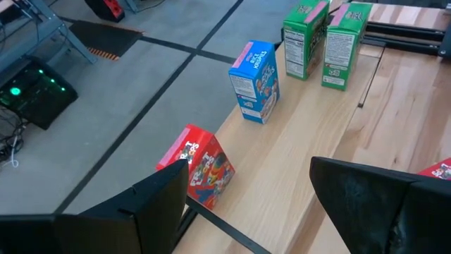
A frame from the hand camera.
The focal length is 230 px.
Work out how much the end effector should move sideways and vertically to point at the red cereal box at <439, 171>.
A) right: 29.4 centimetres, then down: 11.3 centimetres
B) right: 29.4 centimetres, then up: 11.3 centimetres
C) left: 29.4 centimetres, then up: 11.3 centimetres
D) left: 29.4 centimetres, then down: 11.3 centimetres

A

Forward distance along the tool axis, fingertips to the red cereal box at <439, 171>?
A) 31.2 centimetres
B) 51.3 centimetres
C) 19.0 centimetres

C

